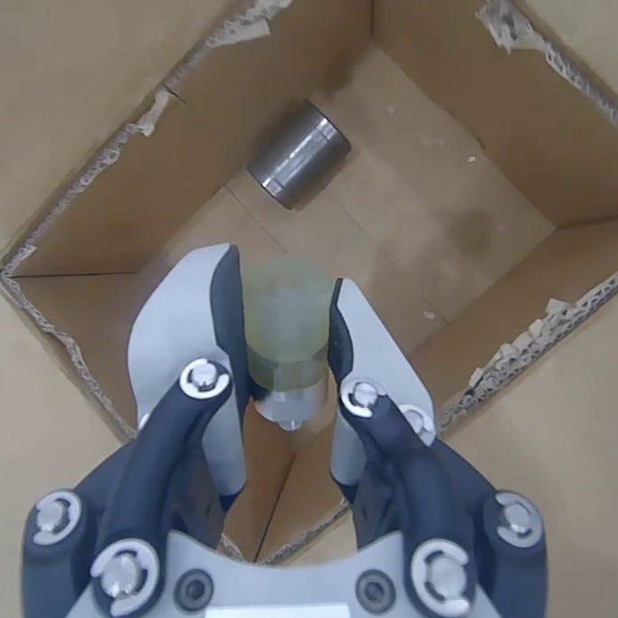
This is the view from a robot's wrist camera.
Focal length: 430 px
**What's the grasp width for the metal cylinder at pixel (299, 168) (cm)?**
about 6.9 cm

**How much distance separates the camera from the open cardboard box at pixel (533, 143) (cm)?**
about 27.2 cm

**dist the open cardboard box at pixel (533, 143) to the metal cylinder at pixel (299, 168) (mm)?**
about 158 mm

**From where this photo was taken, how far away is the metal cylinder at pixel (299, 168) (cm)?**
about 32.5 cm

